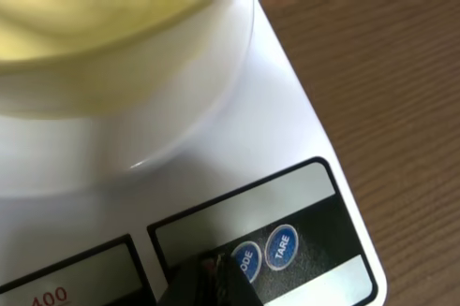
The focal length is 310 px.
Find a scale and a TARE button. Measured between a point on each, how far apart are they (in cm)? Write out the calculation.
Scale: pixel (51, 251), depth ≈ 9.2 cm
TARE button: pixel (283, 240), depth ≈ 10.5 cm
Gap in the image plane ≈ 7.3 cm
Depth gap = 10.5 - 9.2 = 1.3 cm
Straight-line distance = √(gap in the image plane² + depth gap²) = √(7.3² + 1.3²) = 7.4 cm
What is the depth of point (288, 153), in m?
0.109
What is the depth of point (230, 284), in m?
0.074
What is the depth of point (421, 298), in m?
0.127
